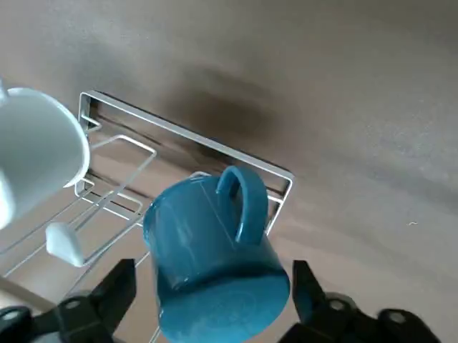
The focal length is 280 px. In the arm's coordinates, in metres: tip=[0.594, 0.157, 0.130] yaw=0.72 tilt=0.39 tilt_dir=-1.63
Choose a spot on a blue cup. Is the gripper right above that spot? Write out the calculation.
Blue cup: pixel (215, 261)
Spot straight below the gripper: (215, 265)
Offset right in the image ≈ 0.010 m
Offset up in the image ≈ 0.026 m
Image right, in the arm's axes = (cos(yaw), sin(yaw)) = (cos(0.72), sin(0.72)) = (0.752, 0.659)
Image up, in the arm's axes = (-sin(yaw), cos(yaw)) = (-0.659, 0.752)
Move = offset right * image right + offset up * image up = 0.010 * (0.752, 0.659) + 0.026 * (-0.659, 0.752) = (-0.010, 0.026) m
Goal = tip + move = (0.594, 0.157) + (-0.010, 0.026) = (0.584, 0.183) m
Length of the move = sqrt((-0.010)^2 + 0.026^2) = 0.028 m
Lined up (within 0.02 m)? 0.028 >= 0.02, so no
